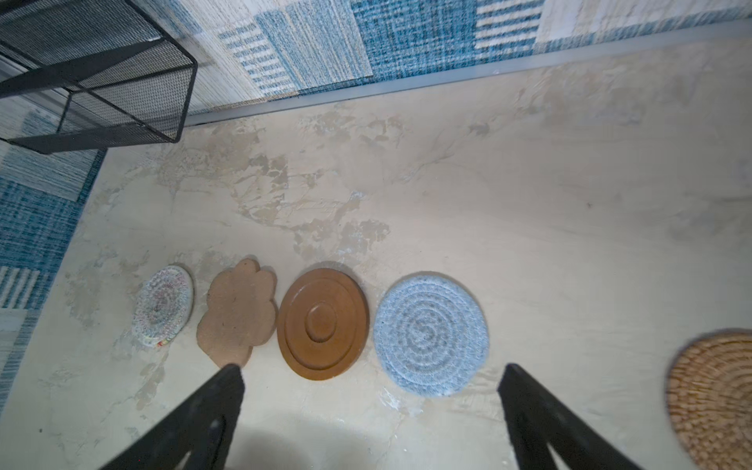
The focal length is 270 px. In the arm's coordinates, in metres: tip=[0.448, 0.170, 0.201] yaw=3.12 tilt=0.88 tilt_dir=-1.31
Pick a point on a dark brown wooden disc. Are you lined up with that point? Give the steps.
Dark brown wooden disc: pixel (322, 322)
Spot straight below the gripper: (429, 355)
Error right in the image ≈ -0.115 m
Error up in the image ≈ 0.031 m
Image right, in the arm's axes = (cos(yaw), sin(yaw)) = (cos(3.12), sin(3.12)) = (-1.000, 0.022)
Image up, in the arm's axes = (-sin(yaw), cos(yaw)) = (-0.022, -1.000)
Move = error right × image right + error up × image up = -0.115 × (-1.000, 0.022) + 0.031 × (-0.022, -1.000) = (0.114, -0.034) m
Goal = tip + move = (0.448, 0.170) + (0.114, -0.034) = (0.562, 0.136) m
Length of the move = √(0.114² + (-0.034)²) = 0.119 m
Lined up (within 0.02 m)? 0.119 ≥ 0.02, so no
